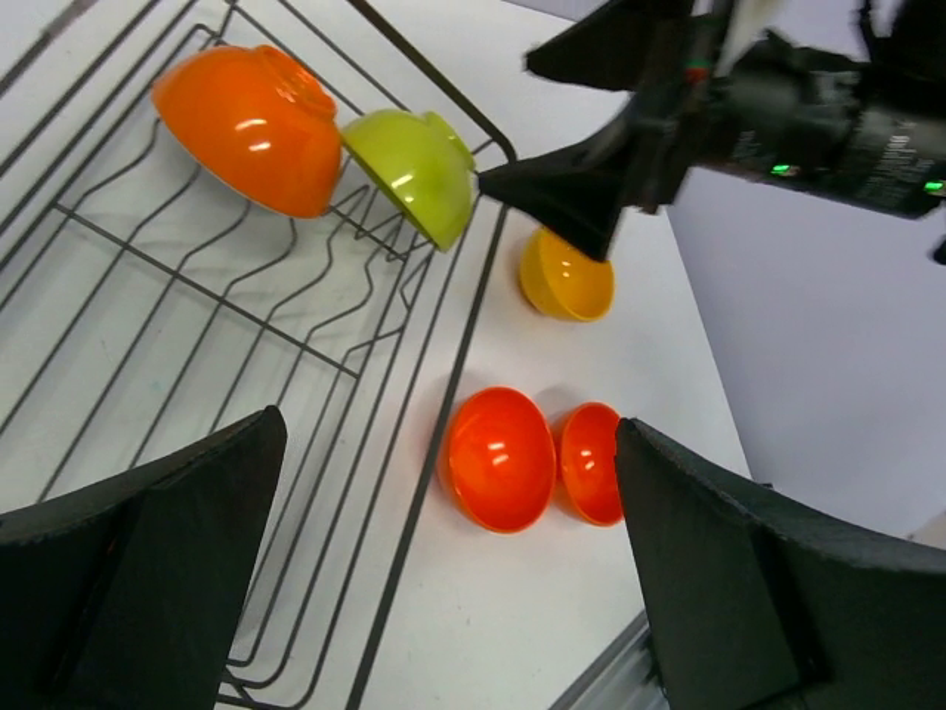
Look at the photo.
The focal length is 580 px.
To reach the dish rack at x=169, y=306 from the image centre, should the gripper move towards or away from the image's right edge? Format: JSON
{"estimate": "away from"}
To tow the dish rack at x=169, y=306 closer to the centre of the photo, which side of it should the rope be tied to, left or right? Format: JSON
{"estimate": "right"}
Which of the image's two halves, right or left, should you print if you want the orange bowl at x=247, y=111 out of the print? Format: JSON
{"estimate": "right"}
